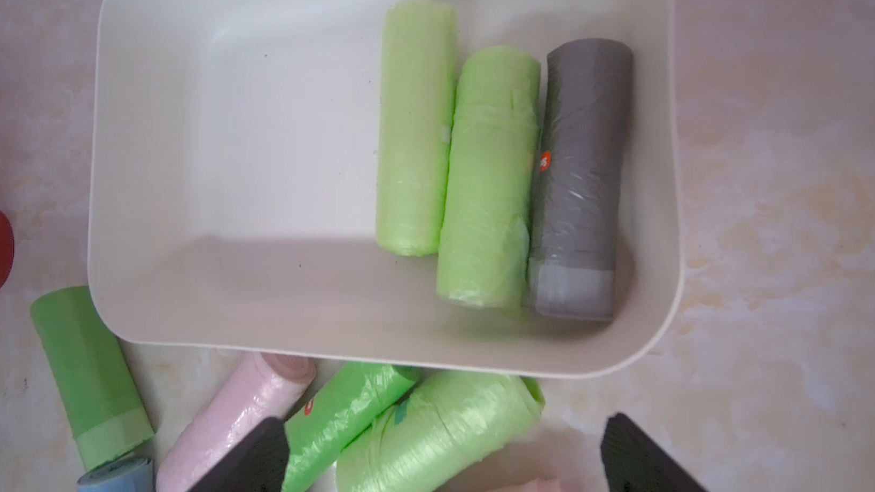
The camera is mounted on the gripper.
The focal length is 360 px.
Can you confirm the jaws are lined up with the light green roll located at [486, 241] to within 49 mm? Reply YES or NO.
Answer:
YES.
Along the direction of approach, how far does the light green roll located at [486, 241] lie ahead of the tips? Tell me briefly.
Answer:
116 mm forward.
